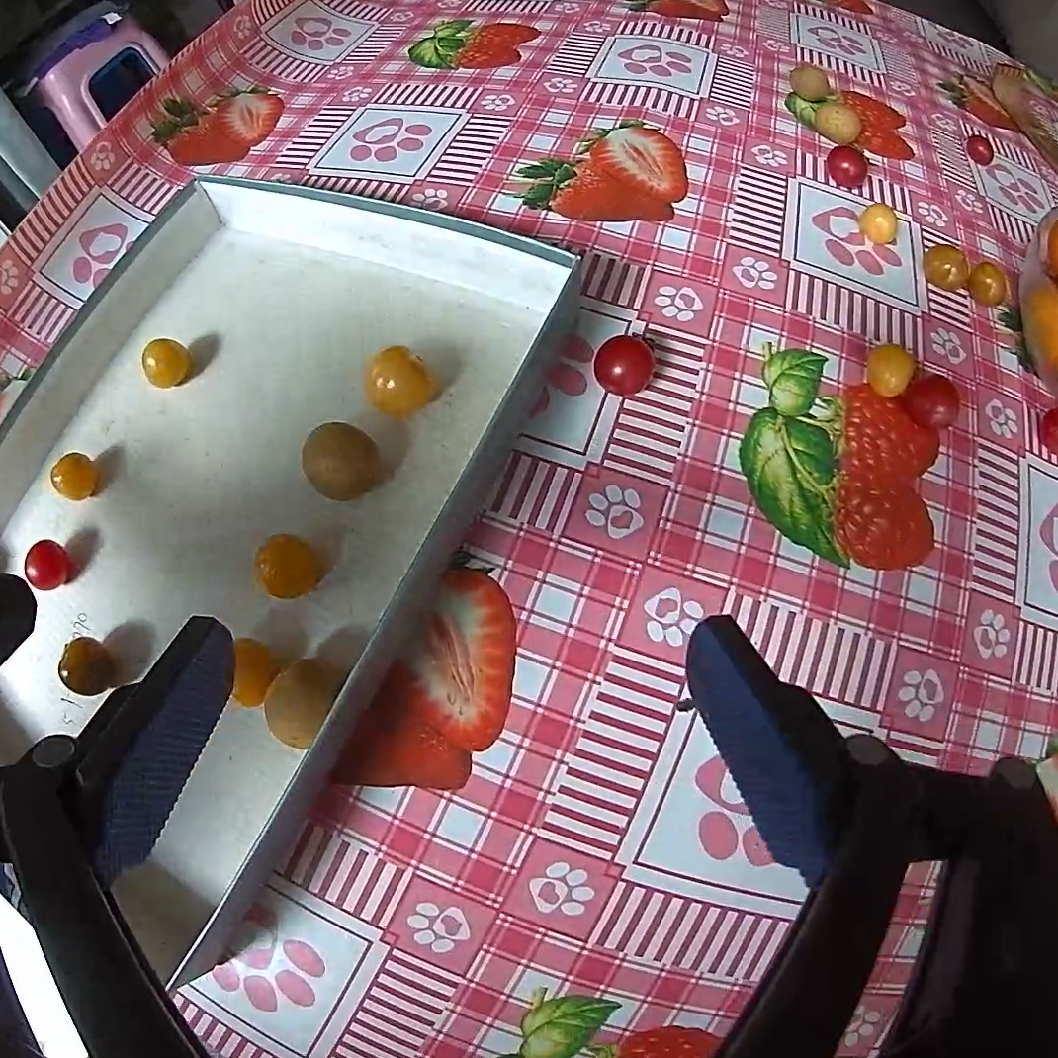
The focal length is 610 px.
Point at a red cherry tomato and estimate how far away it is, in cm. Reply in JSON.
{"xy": [624, 366], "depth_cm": 20.2}
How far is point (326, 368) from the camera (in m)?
0.24
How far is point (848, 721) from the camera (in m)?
0.15
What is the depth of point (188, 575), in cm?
20.7
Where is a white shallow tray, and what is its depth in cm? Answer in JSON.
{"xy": [284, 281], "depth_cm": 26.2}
